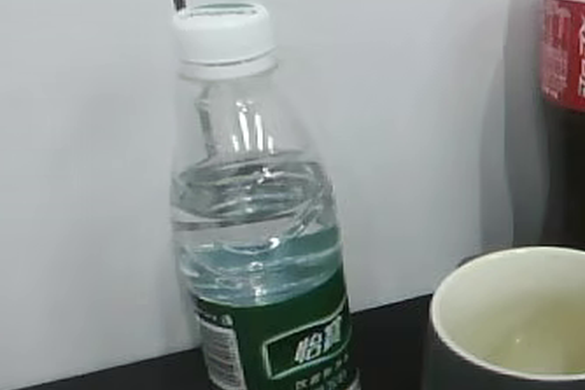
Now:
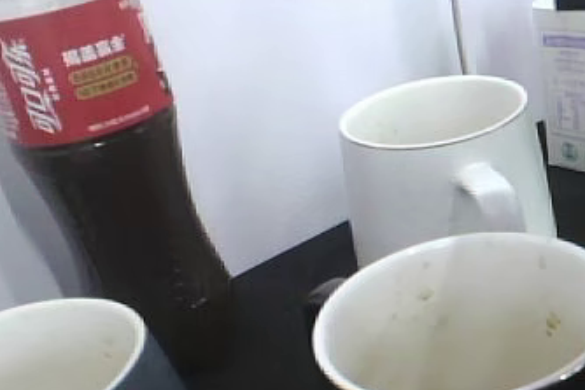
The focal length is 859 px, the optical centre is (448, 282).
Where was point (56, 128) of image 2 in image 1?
out of view
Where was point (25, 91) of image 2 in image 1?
[584, 63]
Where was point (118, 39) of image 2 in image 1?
out of view
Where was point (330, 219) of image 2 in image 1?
out of view
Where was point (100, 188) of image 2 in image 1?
out of view
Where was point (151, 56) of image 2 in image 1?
out of view
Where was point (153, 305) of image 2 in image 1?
out of view
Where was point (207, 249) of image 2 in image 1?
out of view
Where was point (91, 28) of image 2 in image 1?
out of view
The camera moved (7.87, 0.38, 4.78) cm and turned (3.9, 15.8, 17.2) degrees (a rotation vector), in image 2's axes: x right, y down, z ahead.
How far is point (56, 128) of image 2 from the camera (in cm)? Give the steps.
In image 1: out of view, so can't triangulate
Depth by eye: about 30.0 cm
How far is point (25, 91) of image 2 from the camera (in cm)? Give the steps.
In image 1: (584, 63)
Lens distortion: small
With the camera's turn undone = (584, 63) rotated by (-3.9, -15.8, -17.2) degrees = (287, 128)
Disparity in x = 287 - 25 = 262 px
Pixels from centre = 287 - 448 = -161 px
Depth = (focal length * move right - pixels from centre * move ahead) / disparity = (859 * 7.87 - (-161) * 4.78) / 262 = (6760.33 - (-769.58)) / 262 = 7529.91 / 262 = 28.7 cm
